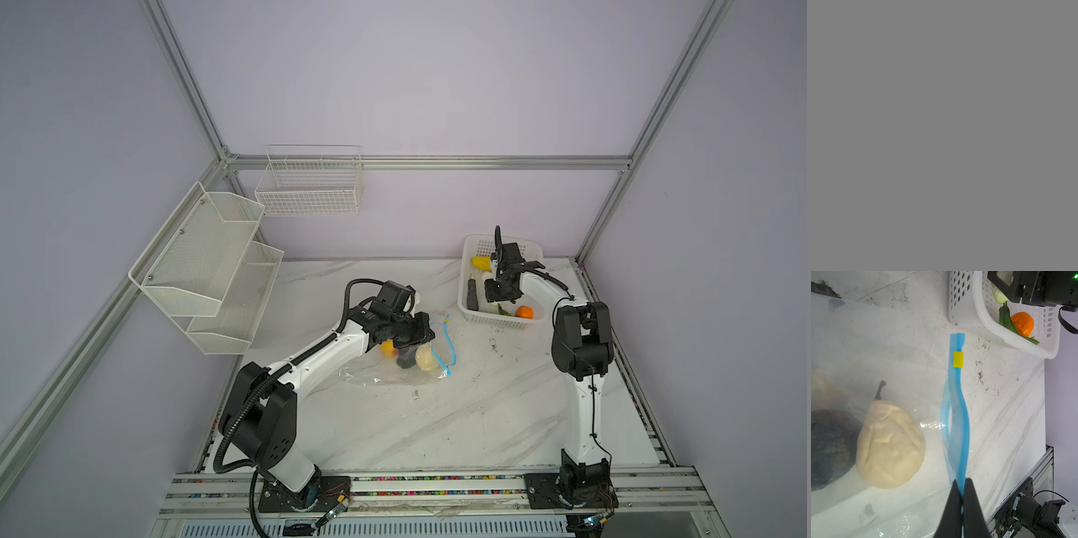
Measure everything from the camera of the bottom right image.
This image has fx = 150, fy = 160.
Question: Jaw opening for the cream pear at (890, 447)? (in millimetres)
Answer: Best guess: 63 millimetres.

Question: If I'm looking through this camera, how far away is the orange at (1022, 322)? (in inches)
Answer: Depth: 12.6 inches.

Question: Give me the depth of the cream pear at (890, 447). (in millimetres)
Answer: Somewhere near 139 millimetres.

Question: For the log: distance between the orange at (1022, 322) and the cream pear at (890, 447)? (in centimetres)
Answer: roughly 33.1 centimetres

